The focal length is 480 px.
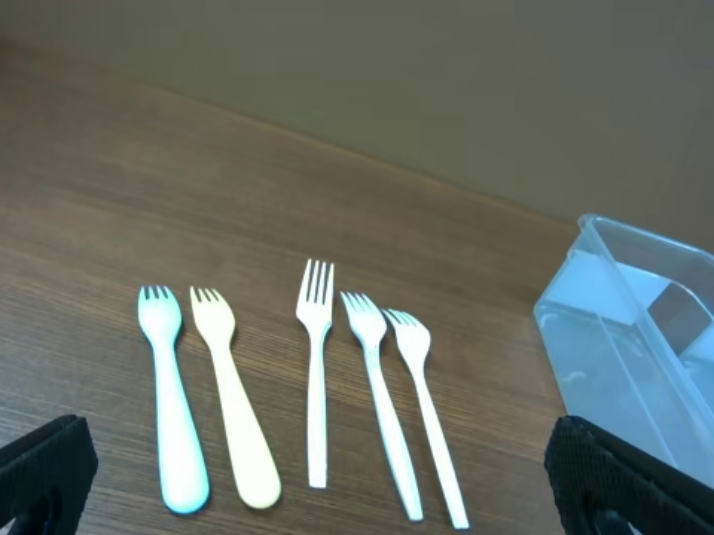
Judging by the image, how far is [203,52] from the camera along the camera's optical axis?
22.15 inches

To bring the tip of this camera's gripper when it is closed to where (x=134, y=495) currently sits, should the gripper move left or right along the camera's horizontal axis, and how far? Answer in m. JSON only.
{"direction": "left", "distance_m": 0.098}

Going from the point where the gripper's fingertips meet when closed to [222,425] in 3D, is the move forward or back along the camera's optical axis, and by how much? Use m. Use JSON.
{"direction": "forward", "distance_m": 0.169}

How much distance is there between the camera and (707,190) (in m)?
0.62

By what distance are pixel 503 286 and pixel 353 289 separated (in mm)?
163

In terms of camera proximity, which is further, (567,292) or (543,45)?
(543,45)

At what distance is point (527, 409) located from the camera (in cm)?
35.4

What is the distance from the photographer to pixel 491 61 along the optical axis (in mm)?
546

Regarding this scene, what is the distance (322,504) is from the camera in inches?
9.80

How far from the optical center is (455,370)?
361 millimetres

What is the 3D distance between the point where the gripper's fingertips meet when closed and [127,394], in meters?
0.21

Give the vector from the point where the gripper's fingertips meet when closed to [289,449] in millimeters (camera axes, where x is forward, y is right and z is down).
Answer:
(172, -31, 68)

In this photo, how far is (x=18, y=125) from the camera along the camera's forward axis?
42.6 cm

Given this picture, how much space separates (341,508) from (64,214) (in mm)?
291

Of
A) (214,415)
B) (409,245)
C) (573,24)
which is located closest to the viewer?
(214,415)

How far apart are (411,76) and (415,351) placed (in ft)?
1.16

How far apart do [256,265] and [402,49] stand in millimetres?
321

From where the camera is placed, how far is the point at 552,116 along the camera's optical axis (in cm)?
57.8

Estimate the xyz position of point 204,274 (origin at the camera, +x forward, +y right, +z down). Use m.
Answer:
(0.353, -0.114, 0.005)

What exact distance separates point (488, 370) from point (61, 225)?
339 millimetres

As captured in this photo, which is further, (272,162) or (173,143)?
(272,162)

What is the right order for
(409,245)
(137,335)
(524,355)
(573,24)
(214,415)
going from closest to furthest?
(214,415) < (137,335) < (524,355) < (409,245) < (573,24)

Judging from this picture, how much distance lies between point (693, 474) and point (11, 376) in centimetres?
34.6

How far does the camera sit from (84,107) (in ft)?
1.61

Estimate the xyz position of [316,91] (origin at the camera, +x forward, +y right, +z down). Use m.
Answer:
(0.580, -0.050, -0.212)

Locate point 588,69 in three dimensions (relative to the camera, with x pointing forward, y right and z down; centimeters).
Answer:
(54.4, 25.3, -21.8)

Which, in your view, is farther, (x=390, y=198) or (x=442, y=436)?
(x=390, y=198)
